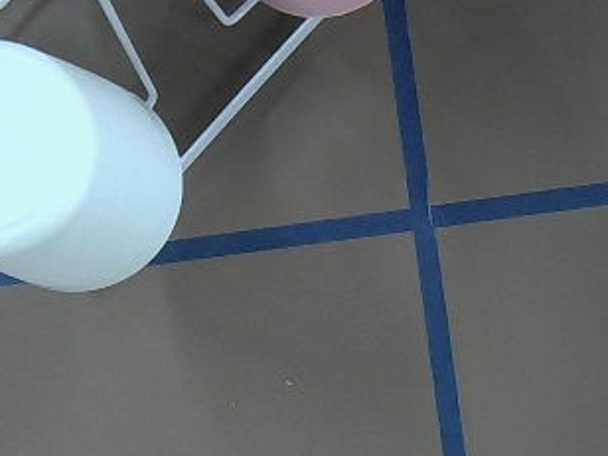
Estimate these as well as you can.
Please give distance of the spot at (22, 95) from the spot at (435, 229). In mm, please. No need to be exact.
206
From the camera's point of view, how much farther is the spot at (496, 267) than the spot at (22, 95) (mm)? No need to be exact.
150
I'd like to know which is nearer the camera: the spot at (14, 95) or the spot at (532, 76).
spot at (14, 95)
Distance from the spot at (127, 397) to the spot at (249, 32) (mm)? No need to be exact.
171
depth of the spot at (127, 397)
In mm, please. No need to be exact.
406
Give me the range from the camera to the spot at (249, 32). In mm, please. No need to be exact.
417
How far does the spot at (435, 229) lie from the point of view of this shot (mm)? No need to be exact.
405
